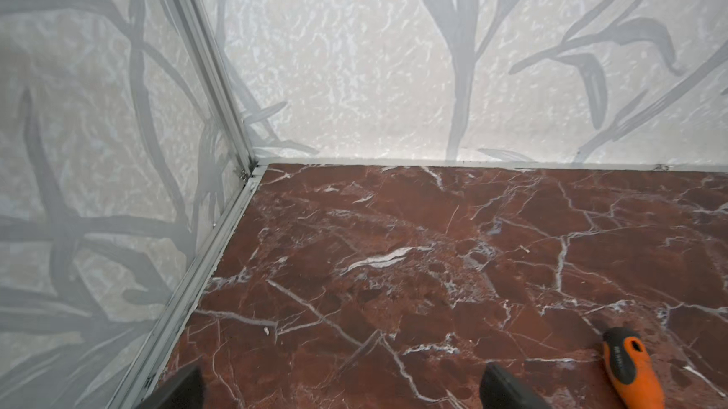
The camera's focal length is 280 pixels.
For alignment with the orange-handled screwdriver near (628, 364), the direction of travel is right.
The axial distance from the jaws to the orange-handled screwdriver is 100 mm.
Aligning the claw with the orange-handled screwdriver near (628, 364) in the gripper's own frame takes 247 mm right and 125 mm down.
